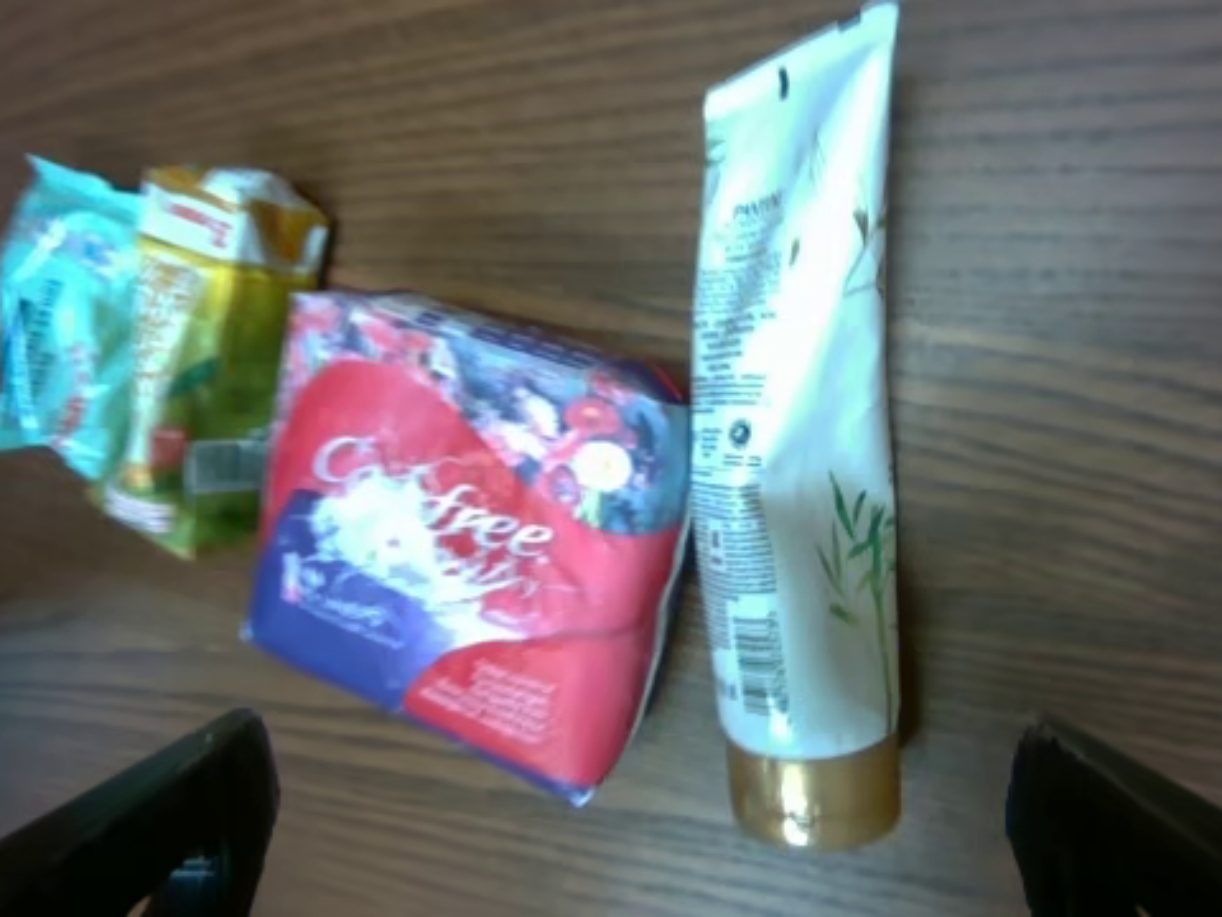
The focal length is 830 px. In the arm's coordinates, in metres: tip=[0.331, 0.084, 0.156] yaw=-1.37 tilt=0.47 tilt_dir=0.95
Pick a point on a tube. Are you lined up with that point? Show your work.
Tube: pixel (793, 449)
Spot straight below the gripper: (798, 552)
Offset right in the image ≈ -0.002 m
Offset up in the image ≈ 0.026 m
Image right, in the arm's axes = (cos(yaw), sin(yaw)) = (cos(-1.37), sin(-1.37)) = (0.199, -0.980)
Image up, in the arm's axes = (-sin(yaw), cos(yaw)) = (0.980, 0.199)
Move = offset right × image right + offset up × image up = -0.002 × (0.199, -0.980) + 0.026 × (0.980, 0.199) = (0.025, 0.007) m
Goal = tip + move = (0.331, 0.084) + (0.025, 0.007) = (0.356, 0.091) m
Length of the move = √(0.025² + 0.007²) = 0.026 m
Lined up (within 0.02 m)? 0.026 ≥ 0.02, so no
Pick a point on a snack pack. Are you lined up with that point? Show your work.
Snack pack: pixel (472, 556)
Spot straight below the gripper: (798, 552)
Offset right in the image ≈ -0.085 m
Offset up in the image ≈ -0.004 m
Image right, in the arm's axes = (cos(yaw), sin(yaw)) = (cos(-1.37), sin(-1.37)) = (0.199, -0.980)
Image up, in the arm's axes = (-sin(yaw), cos(yaw)) = (0.980, 0.199)
Move = offset right × image right + offset up × image up = -0.085 × (0.199, -0.980) + (-0.004) × (0.980, 0.199) = (-0.021, 0.083) m
Goal = tip + move = (0.331, 0.084) + (-0.021, 0.083) = (0.310, 0.167) m
Length of the move = √((-0.021)² + 0.083²) = 0.086 m
Lined up (within 0.02 m)? 0.086 ≥ 0.02, so no
